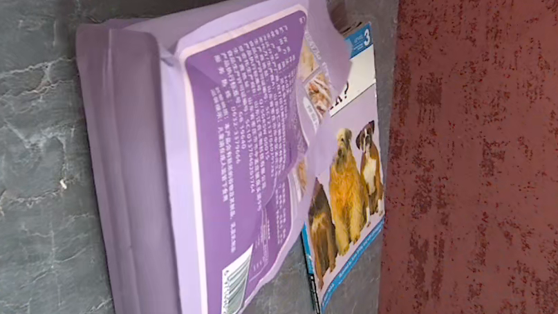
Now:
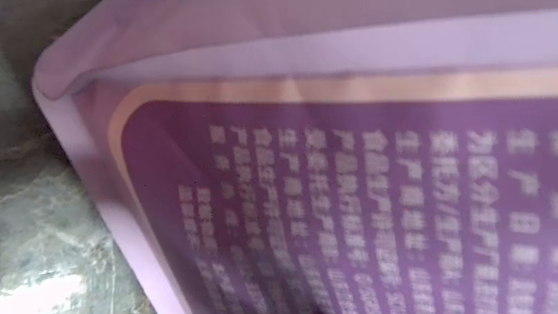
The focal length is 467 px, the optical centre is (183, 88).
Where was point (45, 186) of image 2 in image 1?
[9, 100]
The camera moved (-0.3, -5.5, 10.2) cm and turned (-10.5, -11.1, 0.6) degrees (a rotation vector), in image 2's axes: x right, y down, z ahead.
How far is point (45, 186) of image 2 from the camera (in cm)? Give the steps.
In image 1: (9, 100)
Lens distortion: small, but non-square pixels can throw off triangulation
Estimated depth: about 11.1 cm
